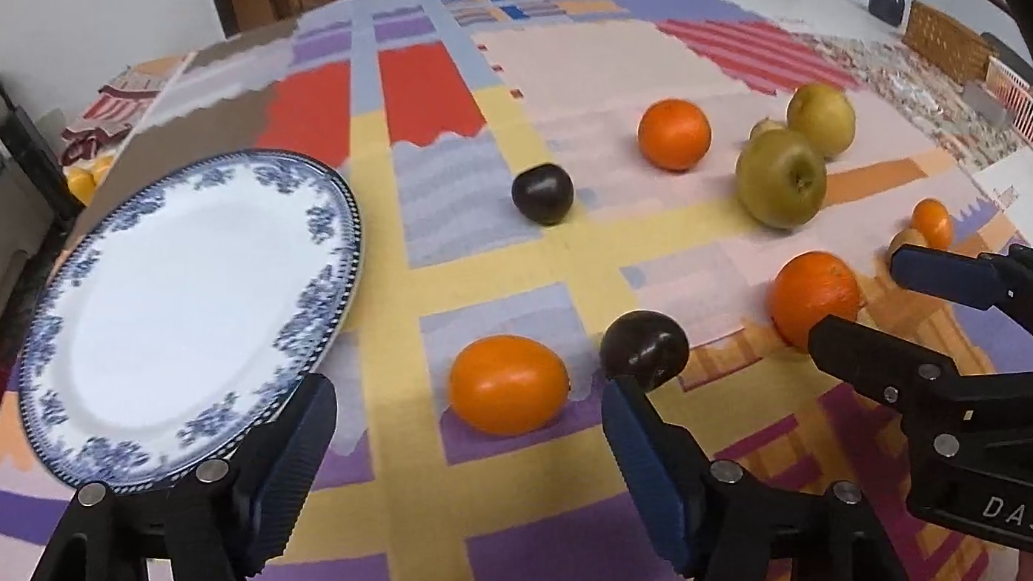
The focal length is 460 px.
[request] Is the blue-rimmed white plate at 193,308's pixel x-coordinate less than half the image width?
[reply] Yes.
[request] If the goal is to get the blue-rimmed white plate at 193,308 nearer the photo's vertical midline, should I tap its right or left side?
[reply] Left.
